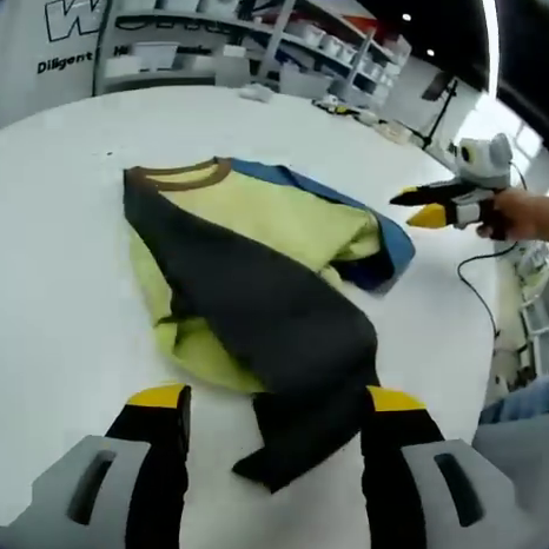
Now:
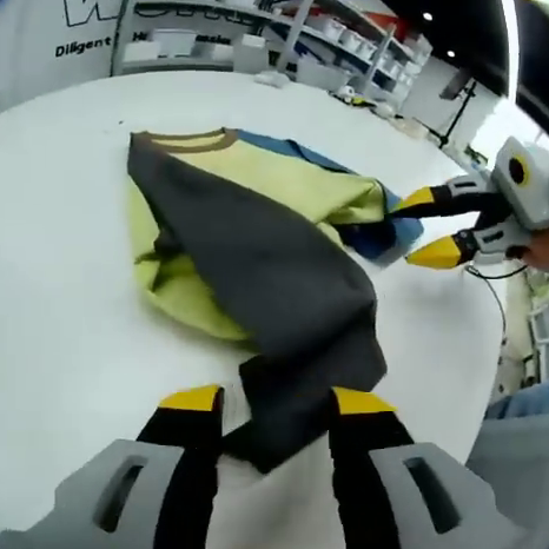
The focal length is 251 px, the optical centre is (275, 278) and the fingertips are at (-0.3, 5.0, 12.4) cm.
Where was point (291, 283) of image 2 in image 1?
[297, 328]
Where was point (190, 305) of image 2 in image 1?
[210, 364]
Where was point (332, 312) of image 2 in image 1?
[337, 354]
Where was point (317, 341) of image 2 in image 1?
[323, 381]
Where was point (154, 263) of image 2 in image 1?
[172, 325]
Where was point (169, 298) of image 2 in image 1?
[191, 359]
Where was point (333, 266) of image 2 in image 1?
[339, 314]
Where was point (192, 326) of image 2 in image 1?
[216, 384]
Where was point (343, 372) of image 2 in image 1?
[346, 408]
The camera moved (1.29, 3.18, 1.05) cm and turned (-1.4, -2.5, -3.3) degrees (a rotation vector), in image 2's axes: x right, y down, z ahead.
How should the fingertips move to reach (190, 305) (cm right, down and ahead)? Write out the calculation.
In image 1: (210, 364)
Lens distortion: too large to triangulate
Depth by eye ≈ 14.4 cm
Right of the camera ≈ -5.2 cm
Down from the camera ≈ 1.6 cm
Offset = (right, down, depth) − fingertips = (-5.2, 1.6, 14.4) − (-0.3, 5.0, 12.4) = (-4.9, -3.4, 2.0) cm
If I closed now, would that point be between the fingertips? no
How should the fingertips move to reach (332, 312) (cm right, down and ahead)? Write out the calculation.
In image 1: (337, 354)
Lens distortion: too large to triangulate
Depth by eye ≈ 14.2 cm
Right of the camera = (x − centre x) × depth / focal length = (332 − 275) × 14.2 / 251 = 3.2 cm
Down from the camera = (y − centre y) × depth / focal length = (312 − 278) × 14.2 / 251 = 1.9 cm
Offset = (right, down, depth) − fingertips = (3.2, 1.9, 14.2) − (-0.3, 5.0, 12.4) = (3.5, -3.1, 1.8) cm
If I closed now, would that point be between the fingertips? no
